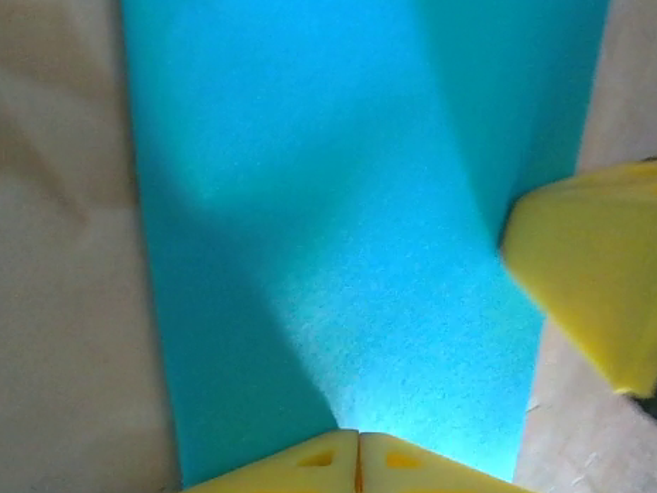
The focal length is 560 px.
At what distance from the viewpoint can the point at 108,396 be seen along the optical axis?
6.6 centimetres

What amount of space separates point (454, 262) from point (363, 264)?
2.4 centimetres

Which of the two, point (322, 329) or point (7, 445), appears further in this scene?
point (322, 329)

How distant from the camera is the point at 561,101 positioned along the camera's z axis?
109mm

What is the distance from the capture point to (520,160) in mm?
107

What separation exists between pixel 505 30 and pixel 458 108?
0.016 m

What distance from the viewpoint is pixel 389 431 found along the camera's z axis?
0.107 meters

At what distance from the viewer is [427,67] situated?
82mm

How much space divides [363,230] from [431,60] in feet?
0.090

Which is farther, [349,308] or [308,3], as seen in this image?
[349,308]

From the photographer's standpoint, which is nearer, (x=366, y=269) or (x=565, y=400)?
(x=366, y=269)

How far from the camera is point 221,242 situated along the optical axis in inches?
2.70

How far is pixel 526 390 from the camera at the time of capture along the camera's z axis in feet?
0.470

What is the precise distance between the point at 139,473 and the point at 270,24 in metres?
0.058

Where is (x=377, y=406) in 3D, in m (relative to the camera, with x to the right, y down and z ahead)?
(0.009, 0.029, 0.101)

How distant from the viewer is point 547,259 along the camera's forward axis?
3.98 inches

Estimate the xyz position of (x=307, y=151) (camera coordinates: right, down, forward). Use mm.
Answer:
(-3, -12, 73)

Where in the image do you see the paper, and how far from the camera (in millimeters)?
(338, 167), 77 millimeters
